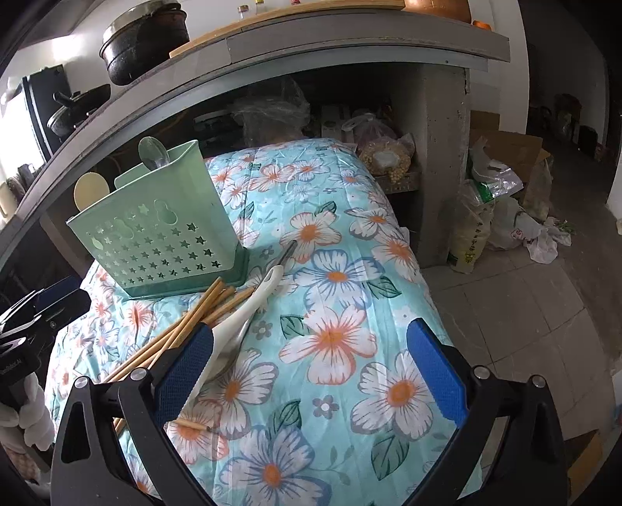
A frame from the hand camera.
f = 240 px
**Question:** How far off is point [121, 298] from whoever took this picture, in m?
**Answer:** 0.249 m

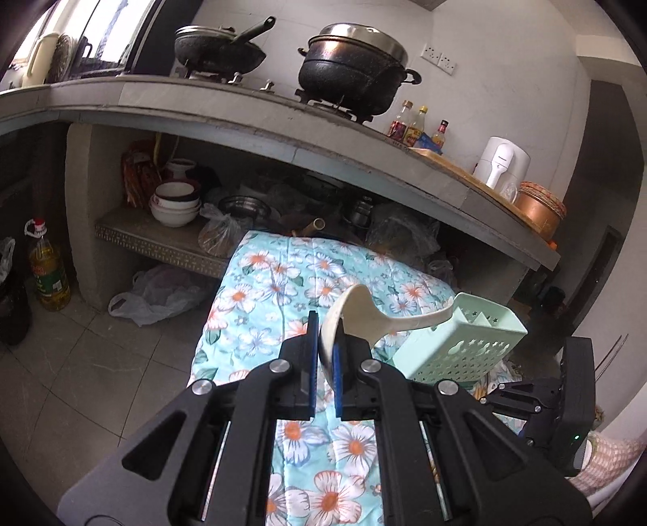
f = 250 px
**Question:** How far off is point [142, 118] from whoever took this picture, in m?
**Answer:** 0.349 m

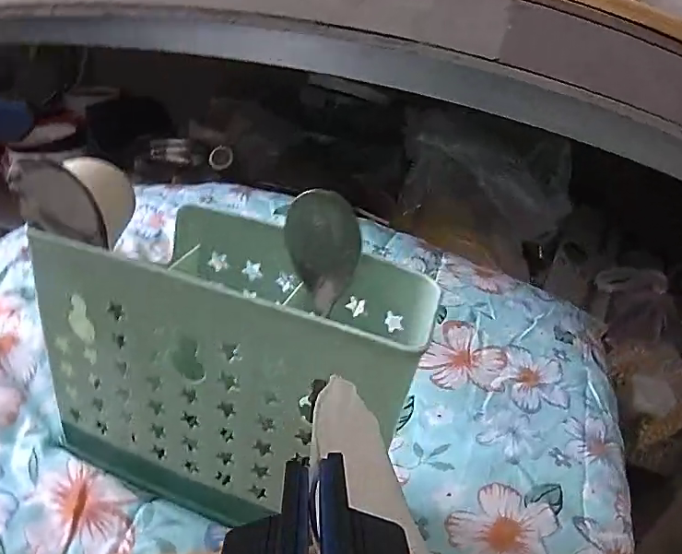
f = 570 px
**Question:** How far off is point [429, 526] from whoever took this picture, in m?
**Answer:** 0.286 m

